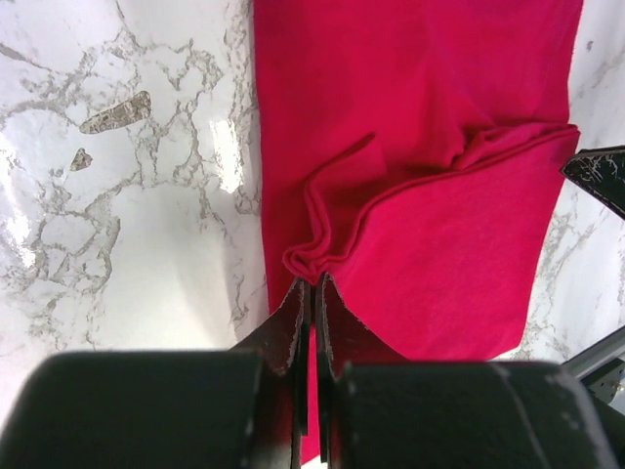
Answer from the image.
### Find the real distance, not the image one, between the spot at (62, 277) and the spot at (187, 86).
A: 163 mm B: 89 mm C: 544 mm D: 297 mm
B

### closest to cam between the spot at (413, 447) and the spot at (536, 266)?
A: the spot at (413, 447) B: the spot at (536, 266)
A

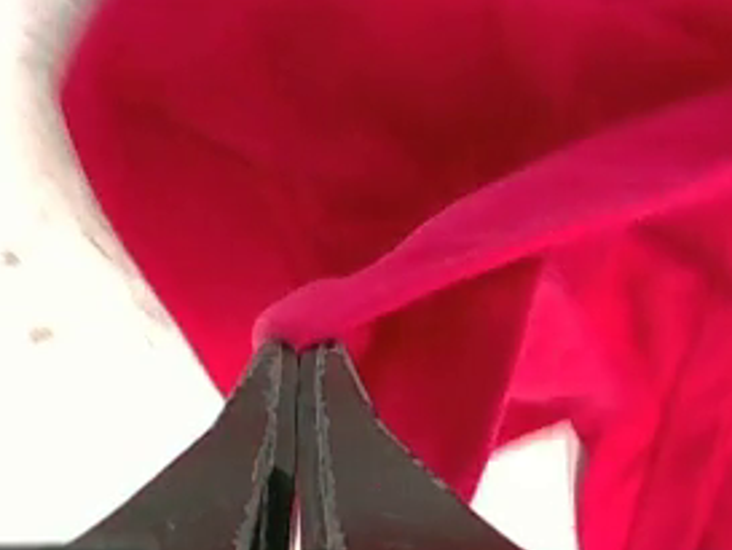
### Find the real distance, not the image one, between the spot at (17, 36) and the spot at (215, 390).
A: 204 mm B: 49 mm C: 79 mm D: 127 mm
D

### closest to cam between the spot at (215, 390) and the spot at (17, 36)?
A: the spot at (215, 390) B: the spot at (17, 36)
B

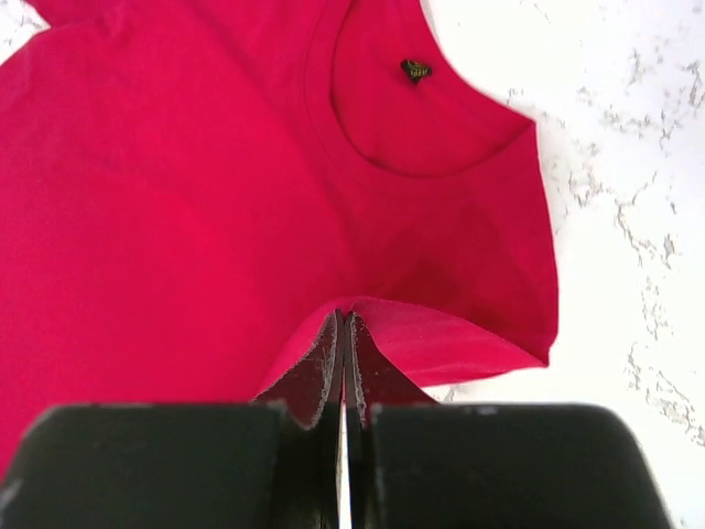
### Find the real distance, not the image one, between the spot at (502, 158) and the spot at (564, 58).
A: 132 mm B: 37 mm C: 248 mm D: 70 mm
D

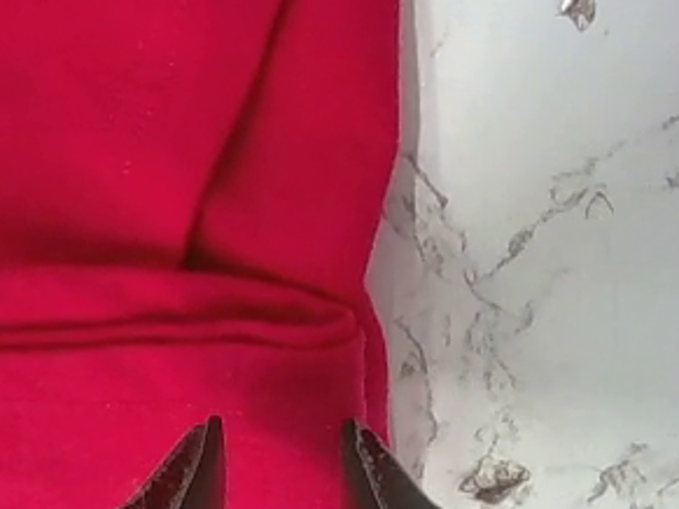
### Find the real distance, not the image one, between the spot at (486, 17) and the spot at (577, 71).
16 mm.

